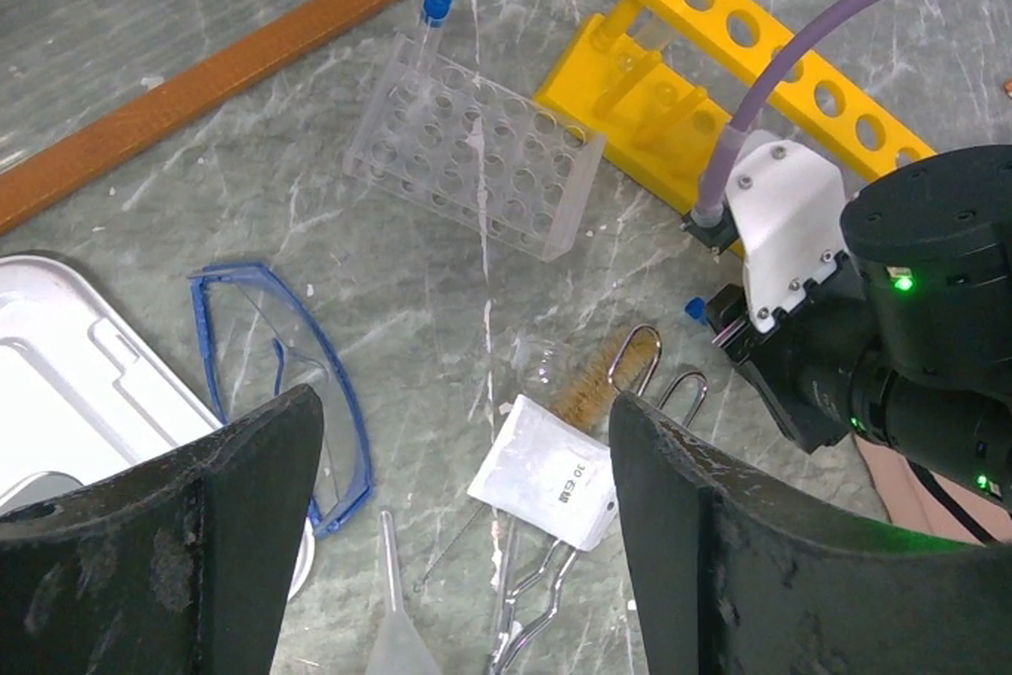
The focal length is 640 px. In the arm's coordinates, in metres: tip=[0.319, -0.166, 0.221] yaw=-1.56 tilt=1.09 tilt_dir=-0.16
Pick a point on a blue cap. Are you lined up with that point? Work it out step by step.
Blue cap: pixel (438, 2)
Where the gripper would land, going straight down: (360, 418)
Gap right in the image ~ 0.018 m
Gap up in the image ~ 0.194 m
Image right, in the arm's axes = (cos(yaw), sin(yaw)) = (cos(-1.56), sin(-1.56)) = (0.011, -1.000)
Image up, in the arm's axes = (-sin(yaw), cos(yaw)) = (1.000, 0.011)
Move = gap right * image right + gap up * image up = 0.018 * (0.011, -1.000) + 0.194 * (1.000, 0.011) = (0.194, -0.016) m
New position = tip + move = (0.319, -0.166) + (0.194, -0.016) = (0.513, -0.182) m
Distance to move = sqrt(0.194**2 + (-0.016)**2) = 0.195 m
Lined up (within 0.02 m)? 0.195 >= 0.02, so no
